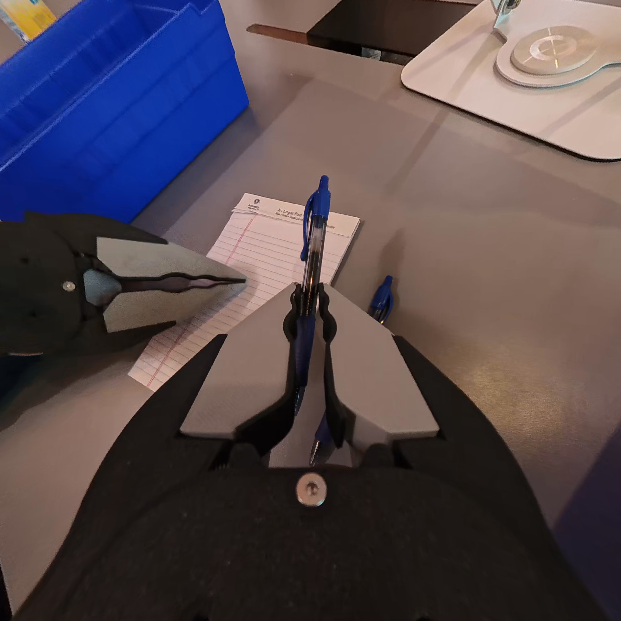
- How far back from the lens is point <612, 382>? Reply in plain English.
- 150mm or so.
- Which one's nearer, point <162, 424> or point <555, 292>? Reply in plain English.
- The nearer one is point <162, 424>.
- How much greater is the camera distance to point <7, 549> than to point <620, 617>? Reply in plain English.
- Close to 79mm.
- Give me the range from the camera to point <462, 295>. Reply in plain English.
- The camera is 187mm from point <462, 295>.
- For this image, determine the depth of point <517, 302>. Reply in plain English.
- It's about 177mm away.
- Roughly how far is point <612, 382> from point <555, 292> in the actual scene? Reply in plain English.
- My estimate is 60mm.
